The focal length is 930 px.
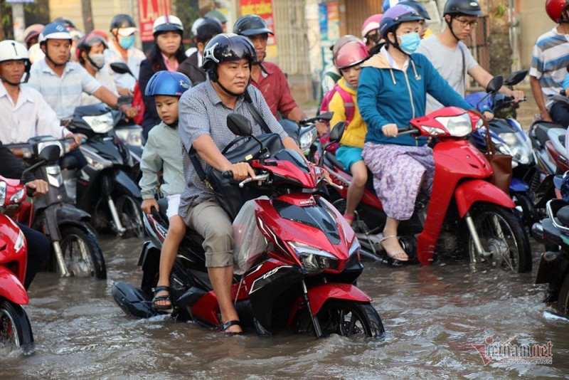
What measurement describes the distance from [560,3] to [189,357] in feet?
16.4

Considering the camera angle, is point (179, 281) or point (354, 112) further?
point (354, 112)

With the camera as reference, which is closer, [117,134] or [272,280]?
[272,280]

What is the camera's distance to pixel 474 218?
715 centimetres

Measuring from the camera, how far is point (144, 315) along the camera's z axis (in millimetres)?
6566

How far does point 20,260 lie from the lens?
5812 mm

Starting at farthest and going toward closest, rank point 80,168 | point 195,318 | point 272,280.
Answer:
point 80,168
point 195,318
point 272,280

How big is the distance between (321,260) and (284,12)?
2161 cm

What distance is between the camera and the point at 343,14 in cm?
2453

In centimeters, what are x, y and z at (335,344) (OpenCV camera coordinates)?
(28, 86, 522)

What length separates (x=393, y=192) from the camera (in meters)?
7.50

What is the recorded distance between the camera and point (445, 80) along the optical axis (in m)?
7.71

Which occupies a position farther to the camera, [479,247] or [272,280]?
[479,247]

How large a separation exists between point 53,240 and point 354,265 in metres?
3.53

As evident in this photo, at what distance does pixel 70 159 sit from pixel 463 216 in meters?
4.39

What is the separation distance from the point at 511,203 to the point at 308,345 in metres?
2.25

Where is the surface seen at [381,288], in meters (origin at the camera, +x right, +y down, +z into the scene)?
(0.73, 0.74, 7.00)

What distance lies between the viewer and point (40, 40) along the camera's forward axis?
9.62 metres

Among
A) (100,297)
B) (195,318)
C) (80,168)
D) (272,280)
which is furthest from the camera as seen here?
(80,168)

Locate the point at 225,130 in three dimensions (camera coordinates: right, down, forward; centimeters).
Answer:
(-37, -37, 578)

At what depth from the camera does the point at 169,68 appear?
991 centimetres

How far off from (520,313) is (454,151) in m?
1.75

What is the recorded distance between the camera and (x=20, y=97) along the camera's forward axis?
816cm
